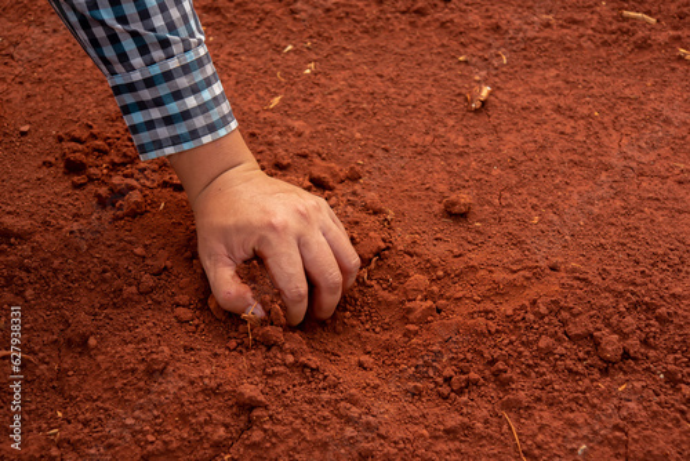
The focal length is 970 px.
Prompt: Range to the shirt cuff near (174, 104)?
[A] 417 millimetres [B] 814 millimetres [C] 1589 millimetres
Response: [B] 814 millimetres

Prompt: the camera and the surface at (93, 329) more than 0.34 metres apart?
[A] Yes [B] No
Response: [A] Yes

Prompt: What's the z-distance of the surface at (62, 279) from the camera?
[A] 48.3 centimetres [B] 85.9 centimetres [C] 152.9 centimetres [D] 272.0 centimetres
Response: [B] 85.9 centimetres

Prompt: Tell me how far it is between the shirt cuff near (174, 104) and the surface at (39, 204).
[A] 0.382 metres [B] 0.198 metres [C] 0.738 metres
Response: [B] 0.198 metres

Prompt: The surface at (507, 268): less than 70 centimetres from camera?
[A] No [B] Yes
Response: [A] No

